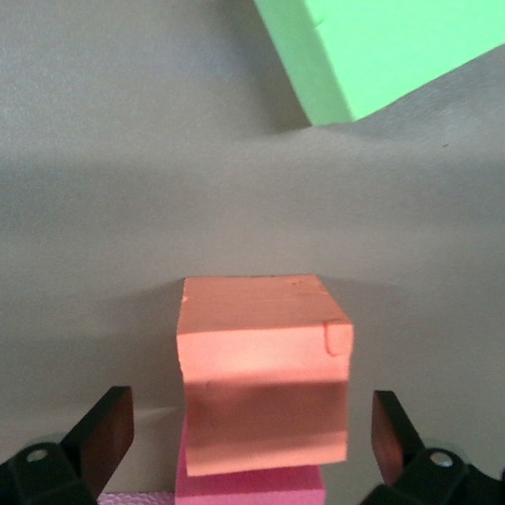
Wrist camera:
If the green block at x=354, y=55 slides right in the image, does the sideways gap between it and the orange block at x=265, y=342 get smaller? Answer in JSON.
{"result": "no"}
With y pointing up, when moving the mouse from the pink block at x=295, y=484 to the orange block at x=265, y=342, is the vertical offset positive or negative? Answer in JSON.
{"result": "positive"}
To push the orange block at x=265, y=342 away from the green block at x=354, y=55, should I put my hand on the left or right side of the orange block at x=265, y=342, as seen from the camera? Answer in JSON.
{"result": "right"}
